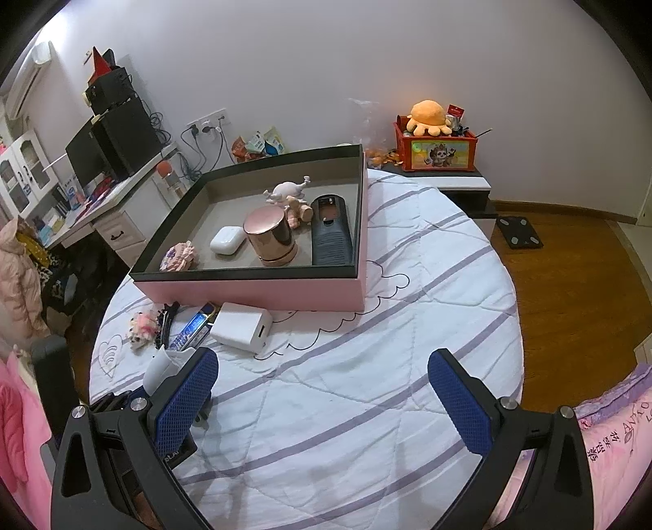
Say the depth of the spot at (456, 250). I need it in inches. ~9.4 in
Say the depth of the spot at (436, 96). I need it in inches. ~32.2 in
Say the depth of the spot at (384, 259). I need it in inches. ~10.0 in
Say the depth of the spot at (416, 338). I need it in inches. ~7.6 in
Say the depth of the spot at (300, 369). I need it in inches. ~7.9 in
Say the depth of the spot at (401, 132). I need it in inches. ~34.5 in
